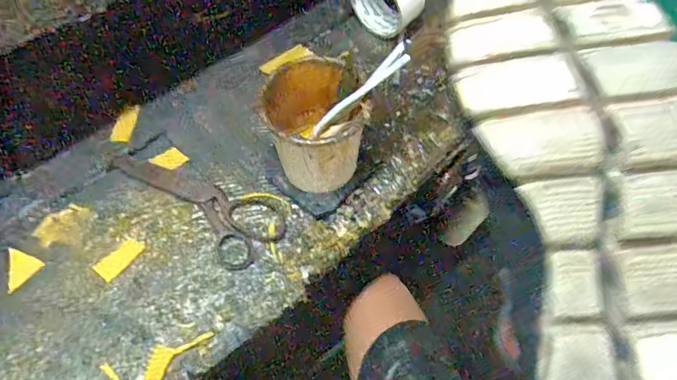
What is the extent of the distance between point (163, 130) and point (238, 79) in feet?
0.347

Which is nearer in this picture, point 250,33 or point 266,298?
point 266,298

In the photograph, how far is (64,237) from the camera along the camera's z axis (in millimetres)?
433

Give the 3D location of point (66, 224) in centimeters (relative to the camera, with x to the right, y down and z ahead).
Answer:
(-26.7, 3.4, 43.9)

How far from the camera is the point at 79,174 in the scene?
461 mm

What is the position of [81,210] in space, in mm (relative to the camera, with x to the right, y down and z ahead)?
(-258, 21, 447)

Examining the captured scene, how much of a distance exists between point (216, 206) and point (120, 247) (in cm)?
9.7

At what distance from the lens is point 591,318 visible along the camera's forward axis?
8.29 inches

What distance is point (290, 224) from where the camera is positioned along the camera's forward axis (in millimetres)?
442

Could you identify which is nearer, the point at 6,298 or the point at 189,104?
the point at 6,298

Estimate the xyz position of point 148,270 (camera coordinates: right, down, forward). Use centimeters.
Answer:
(-17.8, 7.5, 41.8)

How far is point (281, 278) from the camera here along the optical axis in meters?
0.418

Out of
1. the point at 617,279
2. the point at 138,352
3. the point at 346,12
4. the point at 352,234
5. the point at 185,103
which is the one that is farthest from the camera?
the point at 346,12

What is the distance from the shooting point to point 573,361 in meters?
0.212

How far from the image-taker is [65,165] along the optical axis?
46.1 centimetres

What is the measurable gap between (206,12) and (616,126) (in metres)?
0.457

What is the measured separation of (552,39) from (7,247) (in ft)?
1.578

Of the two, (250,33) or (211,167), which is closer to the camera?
(211,167)

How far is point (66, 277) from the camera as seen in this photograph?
1.363ft

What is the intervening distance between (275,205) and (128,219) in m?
0.147

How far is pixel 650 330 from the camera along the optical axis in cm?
20.9

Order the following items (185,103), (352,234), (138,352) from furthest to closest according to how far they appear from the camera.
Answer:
(185,103)
(352,234)
(138,352)

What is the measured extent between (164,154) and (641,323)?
434mm
